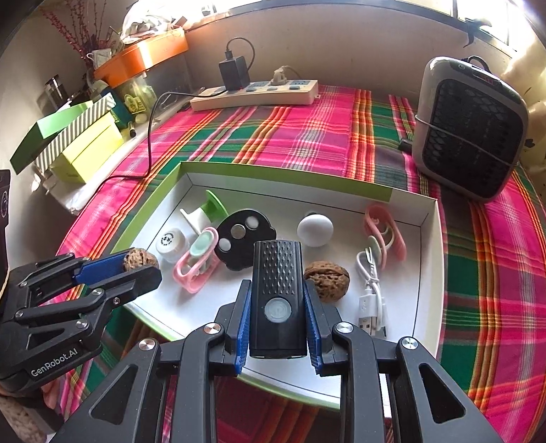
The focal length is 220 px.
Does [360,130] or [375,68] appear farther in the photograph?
[375,68]

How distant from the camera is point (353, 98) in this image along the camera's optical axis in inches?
12.67

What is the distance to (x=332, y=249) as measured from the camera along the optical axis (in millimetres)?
156

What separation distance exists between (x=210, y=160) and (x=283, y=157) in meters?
0.092

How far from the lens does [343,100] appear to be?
0.319 metres

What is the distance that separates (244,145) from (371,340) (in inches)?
10.00

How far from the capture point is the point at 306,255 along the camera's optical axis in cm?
15.7

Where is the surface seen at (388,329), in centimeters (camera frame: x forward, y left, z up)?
(11.3, -7.4, -6.9)

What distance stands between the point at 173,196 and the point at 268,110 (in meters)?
0.215

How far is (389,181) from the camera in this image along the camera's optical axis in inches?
7.49

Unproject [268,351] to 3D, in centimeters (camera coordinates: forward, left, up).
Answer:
(8.6, 0.2, -5.9)

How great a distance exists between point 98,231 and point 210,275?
201 mm

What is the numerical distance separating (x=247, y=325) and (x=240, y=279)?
69mm

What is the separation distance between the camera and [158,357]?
6.0cm

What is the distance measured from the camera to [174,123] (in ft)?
1.271

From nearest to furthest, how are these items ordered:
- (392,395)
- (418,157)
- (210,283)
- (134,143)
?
1. (392,395)
2. (210,283)
3. (418,157)
4. (134,143)

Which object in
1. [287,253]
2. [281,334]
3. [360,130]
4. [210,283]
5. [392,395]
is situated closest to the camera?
[392,395]

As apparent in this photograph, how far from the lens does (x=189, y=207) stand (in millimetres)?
210

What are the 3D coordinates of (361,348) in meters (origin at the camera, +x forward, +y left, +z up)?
(0.062, -0.031, -0.044)

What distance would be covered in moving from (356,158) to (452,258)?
14.2 centimetres

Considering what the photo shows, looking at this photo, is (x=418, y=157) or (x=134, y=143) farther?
(x=134, y=143)

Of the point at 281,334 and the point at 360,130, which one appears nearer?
the point at 281,334

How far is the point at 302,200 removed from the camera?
18.5cm
